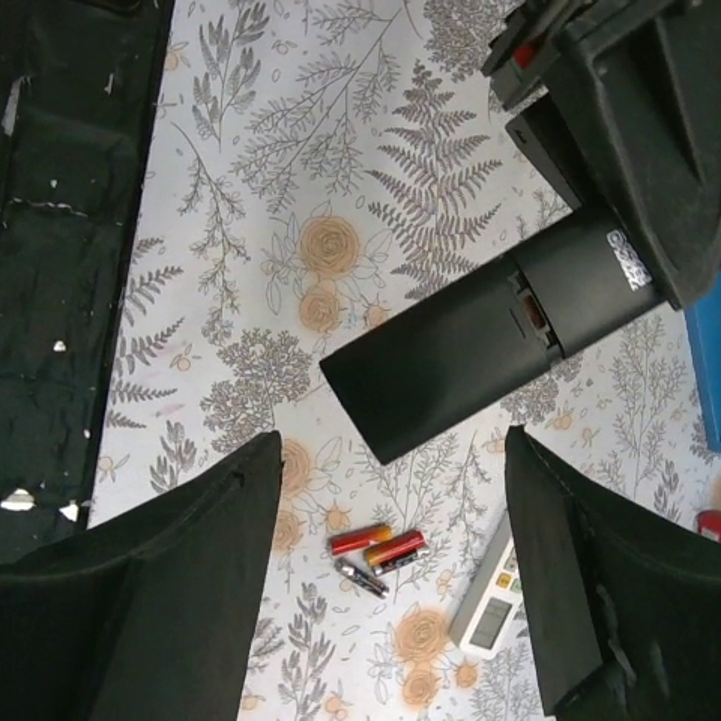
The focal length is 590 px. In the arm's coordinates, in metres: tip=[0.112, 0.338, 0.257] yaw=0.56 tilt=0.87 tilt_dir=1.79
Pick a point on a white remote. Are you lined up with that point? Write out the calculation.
White remote: pixel (490, 607)
Spot straight below the gripper: (354, 423)
Error right in the image ~ 0.166 m
Error up in the image ~ -0.177 m
Image right, in the arm's axes = (cos(yaw), sin(yaw)) = (cos(0.56), sin(0.56)) = (0.847, 0.531)
Image up, in the arm's axes = (-sin(yaw), cos(yaw)) = (-0.531, 0.847)
Move = error right * image right + error up * image up = 0.166 * (0.847, 0.531) + (-0.177) * (-0.531, 0.847) = (0.235, -0.062) m
Goal = tip + move = (0.112, 0.338) + (0.235, -0.062) = (0.347, 0.276) m
Distance to move = sqrt(0.235**2 + (-0.062)**2) = 0.243 m
Lined up (within 0.02 m)? 0.243 >= 0.02, so no
